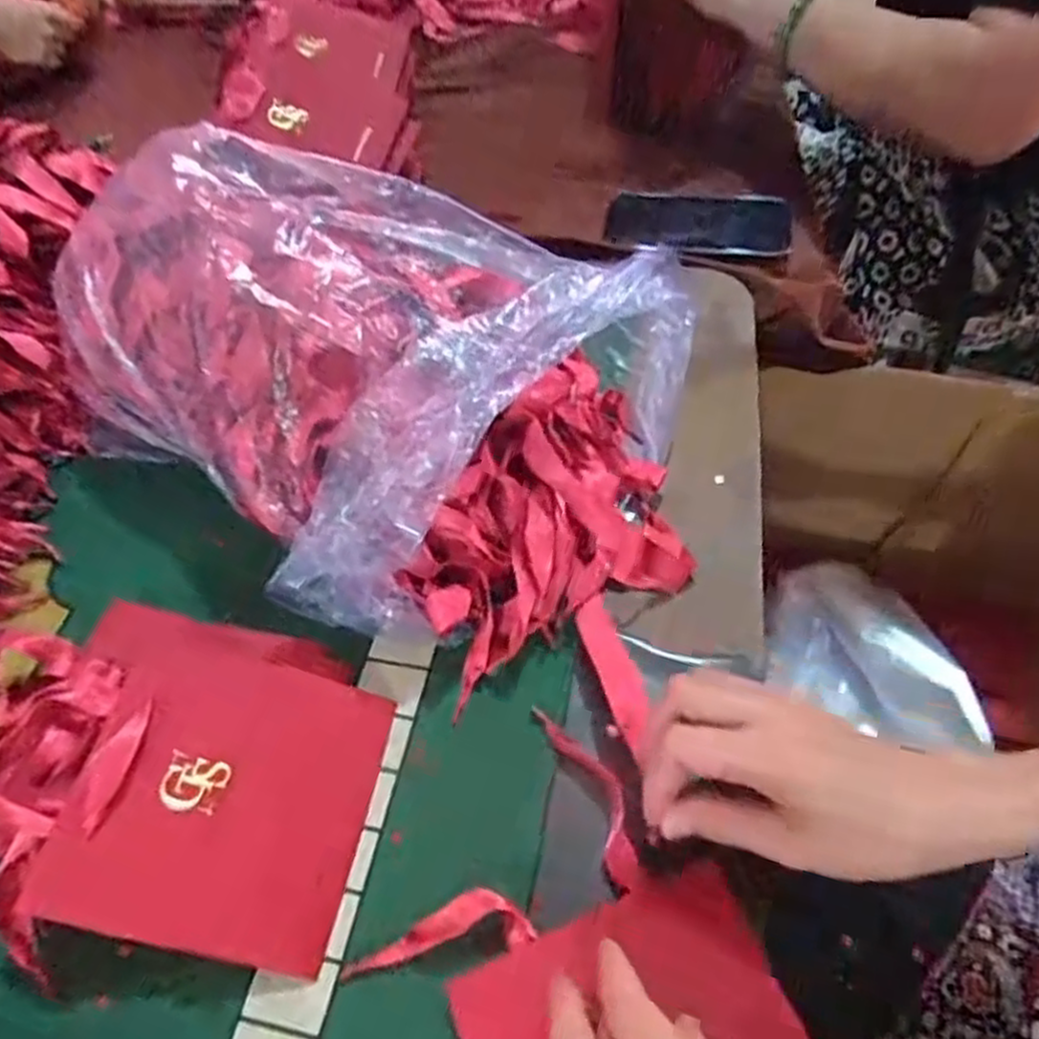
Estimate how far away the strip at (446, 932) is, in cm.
35.7
